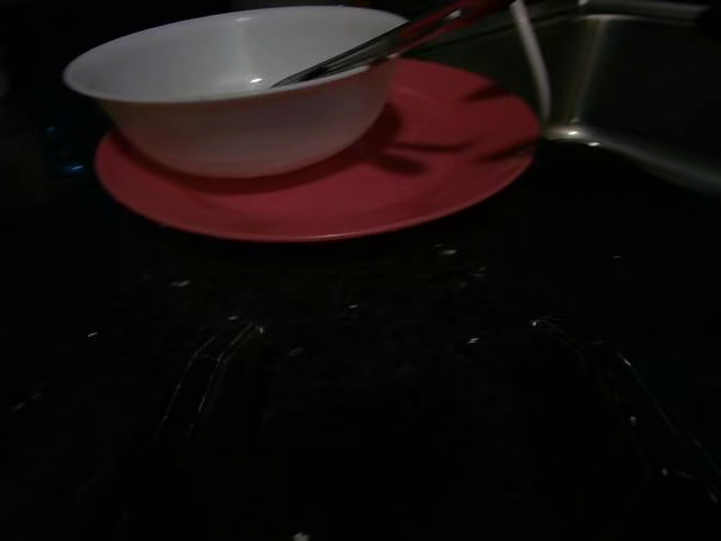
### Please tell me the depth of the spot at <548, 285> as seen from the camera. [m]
0.162 meters

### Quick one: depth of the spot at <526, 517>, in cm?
10.0 centimeters

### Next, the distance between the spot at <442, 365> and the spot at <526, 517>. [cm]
4.6 centimeters

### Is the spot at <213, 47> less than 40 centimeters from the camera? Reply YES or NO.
YES

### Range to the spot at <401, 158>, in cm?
23.2 centimeters

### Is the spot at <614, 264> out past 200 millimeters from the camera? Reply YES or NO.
NO

